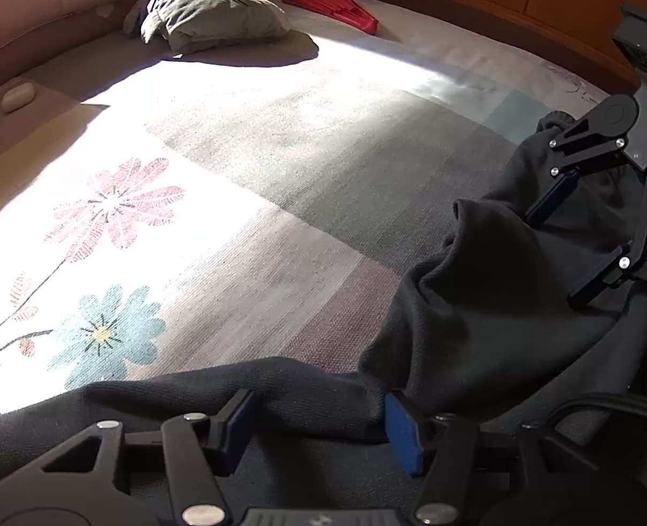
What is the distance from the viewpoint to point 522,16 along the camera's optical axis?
637mm

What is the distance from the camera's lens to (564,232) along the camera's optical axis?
269mm

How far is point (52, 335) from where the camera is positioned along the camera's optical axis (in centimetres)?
18.3

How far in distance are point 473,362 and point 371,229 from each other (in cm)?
11.3

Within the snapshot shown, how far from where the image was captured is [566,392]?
0.16 meters

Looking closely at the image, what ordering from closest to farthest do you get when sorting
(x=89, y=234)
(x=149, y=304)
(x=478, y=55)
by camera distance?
(x=149, y=304) < (x=89, y=234) < (x=478, y=55)

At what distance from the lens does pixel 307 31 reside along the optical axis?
543 millimetres

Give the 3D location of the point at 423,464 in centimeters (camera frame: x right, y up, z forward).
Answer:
(2.6, -5.1, 9.0)

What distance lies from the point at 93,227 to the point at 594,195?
1.356ft

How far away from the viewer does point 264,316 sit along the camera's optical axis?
206 mm

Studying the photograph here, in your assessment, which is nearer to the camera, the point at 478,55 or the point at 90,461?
the point at 90,461

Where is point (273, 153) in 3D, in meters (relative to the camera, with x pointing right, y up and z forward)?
(-0.039, 0.086, 0.303)

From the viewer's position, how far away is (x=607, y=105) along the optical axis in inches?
8.85

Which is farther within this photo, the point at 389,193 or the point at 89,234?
the point at 389,193

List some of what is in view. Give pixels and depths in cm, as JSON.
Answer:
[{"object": "folded grey-green cloth", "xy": [213, 14], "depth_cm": 41.3}, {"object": "red fan", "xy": [330, 8], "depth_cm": 61.9}, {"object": "bedspread", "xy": [272, 168], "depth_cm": 29.0}]

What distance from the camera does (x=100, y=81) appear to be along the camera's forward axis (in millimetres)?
398

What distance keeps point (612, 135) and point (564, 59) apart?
24.23 inches

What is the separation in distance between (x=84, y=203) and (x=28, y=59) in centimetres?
45.9
